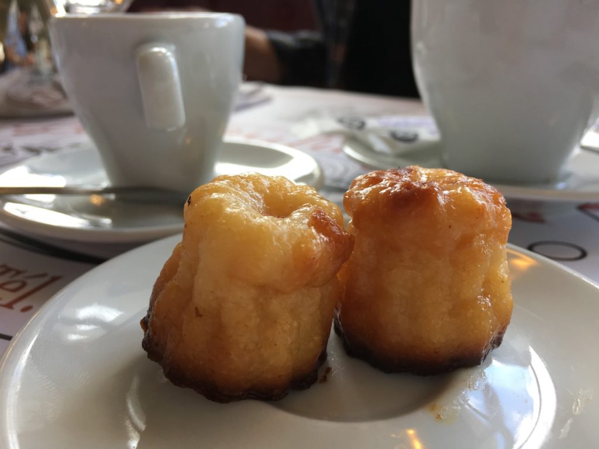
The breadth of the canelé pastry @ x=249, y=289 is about 4 centimeters.
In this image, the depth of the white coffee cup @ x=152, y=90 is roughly 24 centimeters.
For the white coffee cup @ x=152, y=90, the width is 6 centimeters.
